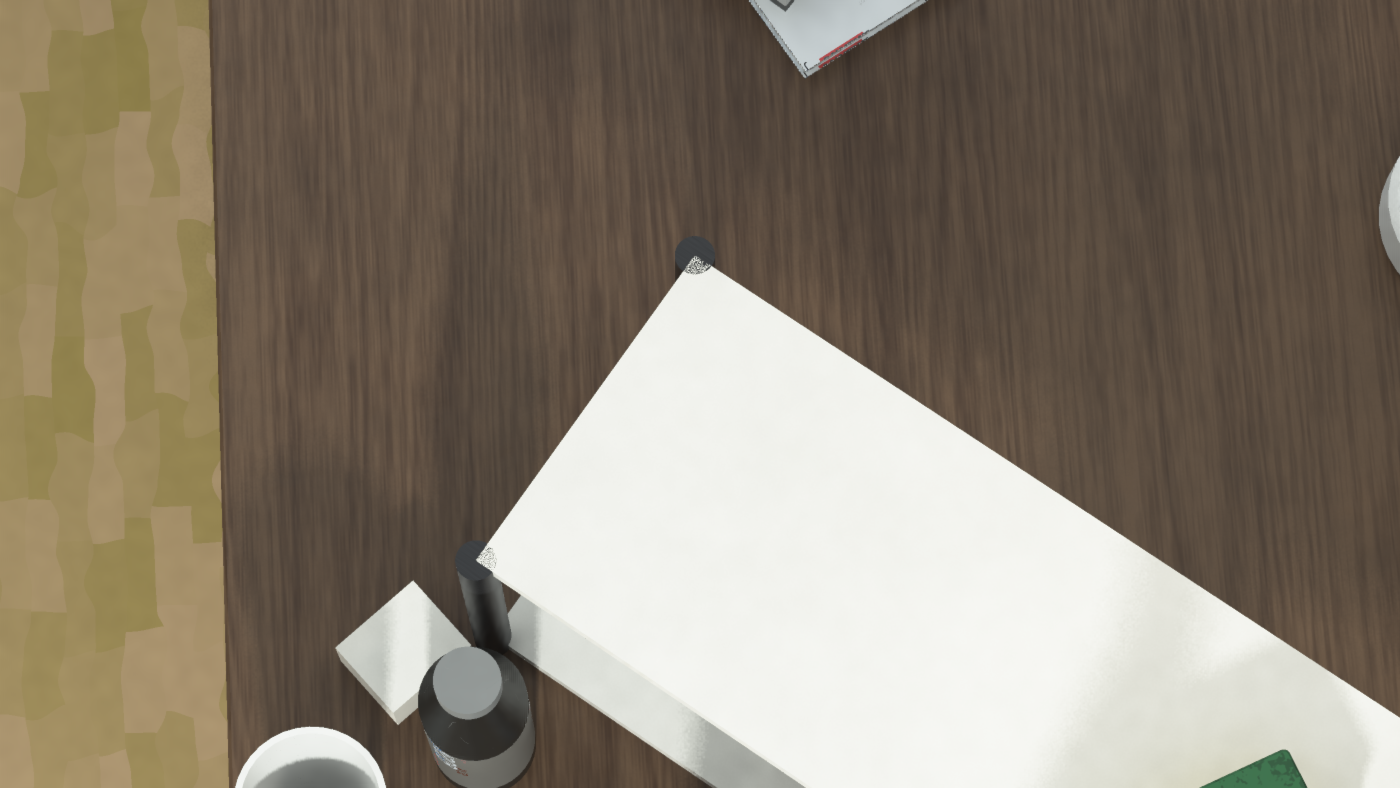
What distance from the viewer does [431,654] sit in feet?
6.008

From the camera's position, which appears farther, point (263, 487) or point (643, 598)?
point (263, 487)

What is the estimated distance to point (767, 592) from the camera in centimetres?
169.9

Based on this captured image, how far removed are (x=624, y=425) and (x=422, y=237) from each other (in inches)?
9.57

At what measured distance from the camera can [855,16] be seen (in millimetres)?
1938

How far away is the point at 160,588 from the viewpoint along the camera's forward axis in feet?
8.313

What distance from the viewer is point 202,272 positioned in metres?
2.590

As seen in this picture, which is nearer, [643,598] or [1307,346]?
[643,598]

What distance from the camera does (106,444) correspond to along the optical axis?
255.9 centimetres

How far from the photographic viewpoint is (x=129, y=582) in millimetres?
2535

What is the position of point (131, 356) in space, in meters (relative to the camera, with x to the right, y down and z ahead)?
(-0.376, -0.025, 2.575)

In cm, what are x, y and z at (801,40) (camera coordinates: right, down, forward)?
(5.1, -17.6, 193.5)

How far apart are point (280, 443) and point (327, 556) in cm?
6.1

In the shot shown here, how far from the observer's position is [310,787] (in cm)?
183.4

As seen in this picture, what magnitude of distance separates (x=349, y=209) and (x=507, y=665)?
29.2cm

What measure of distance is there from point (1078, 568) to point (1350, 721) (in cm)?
13.5

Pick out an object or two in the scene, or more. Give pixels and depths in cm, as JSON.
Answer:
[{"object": "bottle", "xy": [477, 718], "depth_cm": 171.6}]
